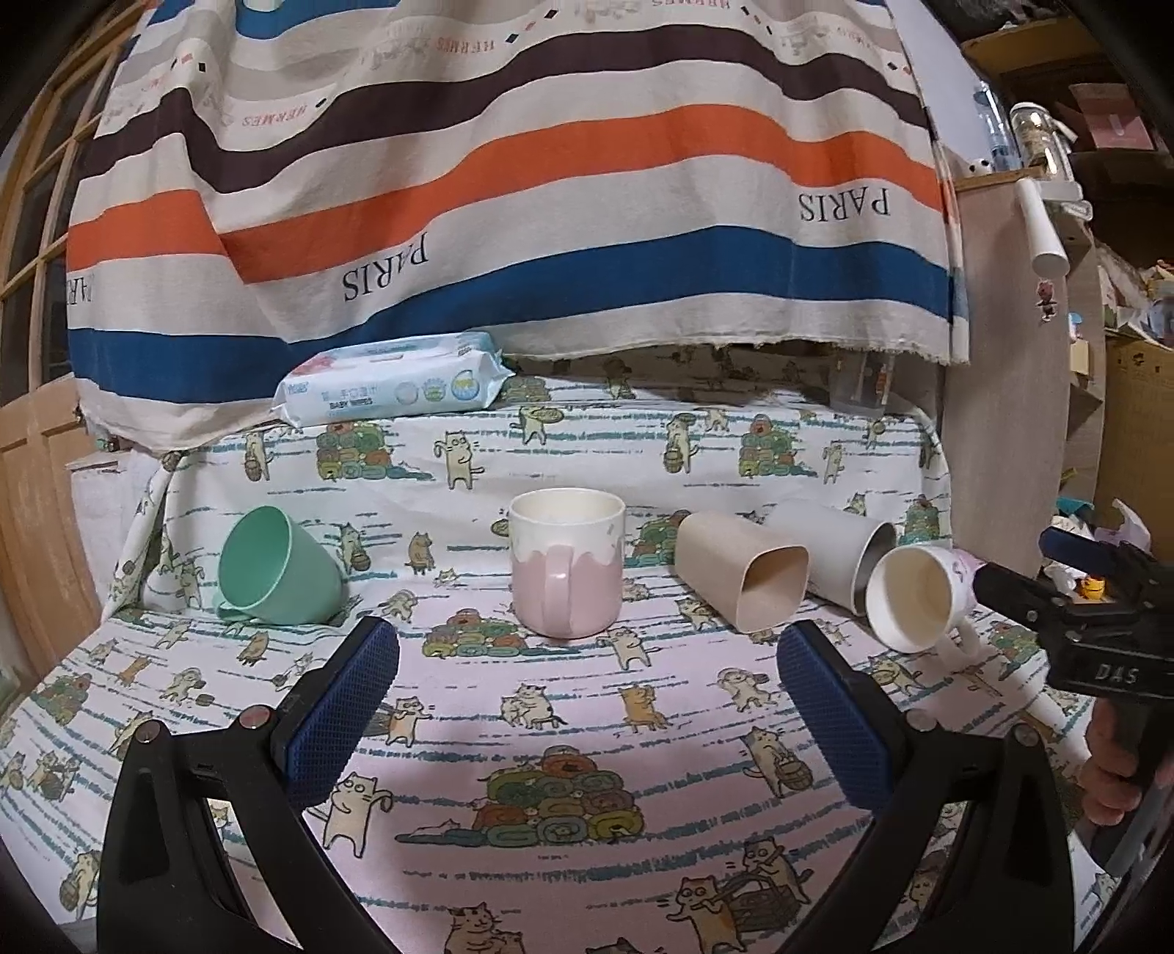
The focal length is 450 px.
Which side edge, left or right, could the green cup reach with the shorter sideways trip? Left
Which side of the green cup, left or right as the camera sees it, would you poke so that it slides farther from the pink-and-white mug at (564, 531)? Right
